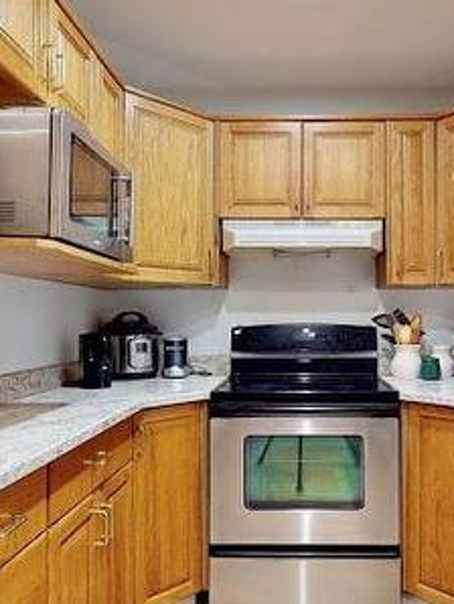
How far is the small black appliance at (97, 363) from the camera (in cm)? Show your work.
Opposite edges: (93, 330), (98, 389)
Physical size ≈ 23.9 cm
Size in pixels = √((98 − 93)² + (389 − 330)²) = 59 px
Focal length ≈ 640 px
Distance from the camera = focal length × physical size / size in pixels = 640 × 23.9 / 59 = 259.3 cm
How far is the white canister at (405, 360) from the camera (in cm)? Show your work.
Opposite edges: (405, 344), (405, 379)
Physical size ≈ 16.6 cm
Size in pixels = 379 − 344 = 35 px
Distance from the camera = focal length × physical size / size in pixels = 640 × 16.6 / 35 = 303.5 cm
